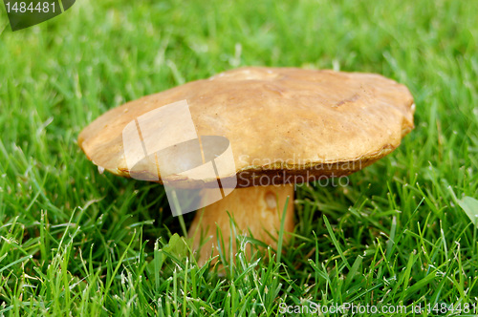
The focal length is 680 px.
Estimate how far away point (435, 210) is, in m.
0.304
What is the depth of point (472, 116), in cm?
37.6
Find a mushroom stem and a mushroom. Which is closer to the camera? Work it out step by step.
Mushroom stem: at (246, 217), depth ≈ 31.5 cm
Mushroom: at (265, 138), depth ≈ 26.0 cm
Comparison: 26.0 < 31.5
Closer to the camera: mushroom
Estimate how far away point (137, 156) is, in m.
0.267
